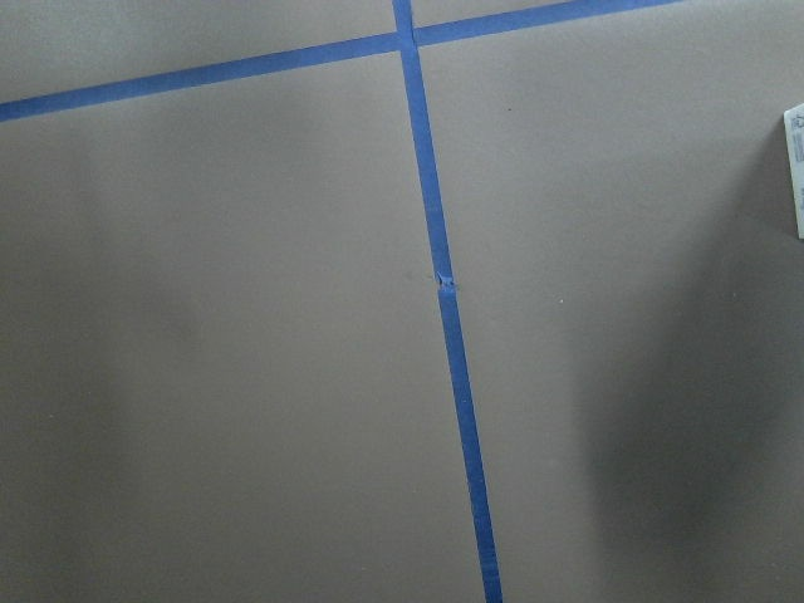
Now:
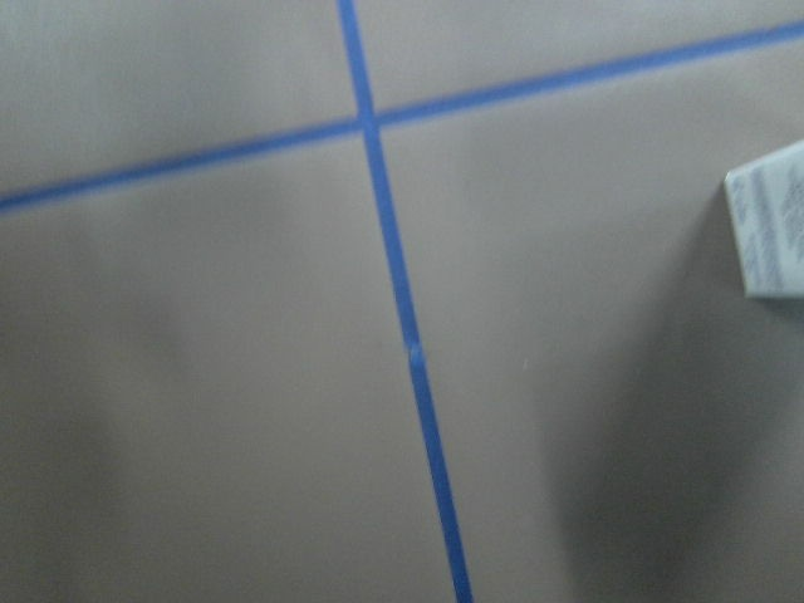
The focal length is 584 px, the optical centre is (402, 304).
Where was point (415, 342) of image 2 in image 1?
[446, 273]
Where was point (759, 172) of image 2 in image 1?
out of view
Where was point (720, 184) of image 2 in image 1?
[779, 121]
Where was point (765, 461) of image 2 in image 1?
out of view
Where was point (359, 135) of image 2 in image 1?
[397, 51]
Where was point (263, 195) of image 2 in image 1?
[292, 111]
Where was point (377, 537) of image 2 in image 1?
[398, 472]
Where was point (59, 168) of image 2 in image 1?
[77, 74]
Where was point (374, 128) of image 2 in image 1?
[413, 46]
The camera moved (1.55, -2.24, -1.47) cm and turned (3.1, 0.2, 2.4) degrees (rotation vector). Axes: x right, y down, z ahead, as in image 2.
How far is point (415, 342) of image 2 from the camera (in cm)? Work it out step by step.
In image 1: (446, 273)
Lens distortion: small
With the camera's turn undone = (446, 273) rotated by (-3.1, -0.2, -2.4) degrees = (443, 303)
Disparity in y = 303 - 342 = -39 px
Pixels from centre = 303 - 304 = -1 px
Depth = (focal length * move down - pixels from centre * move ahead) / disparity = (584 * (-2.24) - (-1) * (-1.47)) / (-39) = (-1308.16 - 1.47) / (-39) = -1309.63 / (-39) = 33.6 cm
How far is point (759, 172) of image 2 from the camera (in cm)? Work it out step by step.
In image 1: out of view, so can't triangulate
Depth: about 30.1 cm
